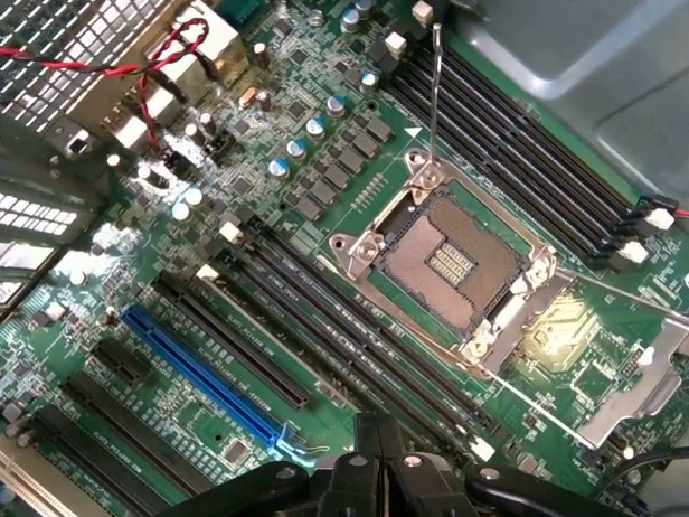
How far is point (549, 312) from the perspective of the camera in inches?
8.53

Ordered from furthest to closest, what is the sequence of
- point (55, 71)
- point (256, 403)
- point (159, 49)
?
1. point (256, 403)
2. point (159, 49)
3. point (55, 71)

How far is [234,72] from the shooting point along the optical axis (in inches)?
8.30

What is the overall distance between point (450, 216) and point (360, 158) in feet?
0.170

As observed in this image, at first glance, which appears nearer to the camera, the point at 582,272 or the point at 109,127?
the point at 109,127

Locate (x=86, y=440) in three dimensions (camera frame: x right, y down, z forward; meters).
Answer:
(-0.119, 0.084, 0.200)

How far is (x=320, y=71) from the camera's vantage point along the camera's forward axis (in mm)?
219

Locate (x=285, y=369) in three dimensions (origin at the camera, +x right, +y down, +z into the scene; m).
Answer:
(-0.028, 0.053, 0.209)

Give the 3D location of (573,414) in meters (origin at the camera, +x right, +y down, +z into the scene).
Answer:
(0.112, 0.077, 0.214)

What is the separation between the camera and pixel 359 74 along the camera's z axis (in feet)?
0.709

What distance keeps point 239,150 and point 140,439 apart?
0.143 metres

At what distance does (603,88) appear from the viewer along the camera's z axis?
0.190 m

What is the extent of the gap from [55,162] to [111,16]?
68mm

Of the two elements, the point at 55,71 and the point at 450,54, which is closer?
the point at 55,71

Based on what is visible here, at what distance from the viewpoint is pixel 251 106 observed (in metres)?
0.216

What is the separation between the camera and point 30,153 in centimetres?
17.3

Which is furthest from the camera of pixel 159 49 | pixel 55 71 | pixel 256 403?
pixel 256 403

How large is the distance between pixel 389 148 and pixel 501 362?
11.4 centimetres

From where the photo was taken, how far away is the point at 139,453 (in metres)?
0.197

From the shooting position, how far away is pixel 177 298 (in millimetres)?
198

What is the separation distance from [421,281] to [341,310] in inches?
1.60

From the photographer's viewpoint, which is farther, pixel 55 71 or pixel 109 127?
pixel 109 127

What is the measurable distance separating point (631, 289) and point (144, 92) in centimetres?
25.2
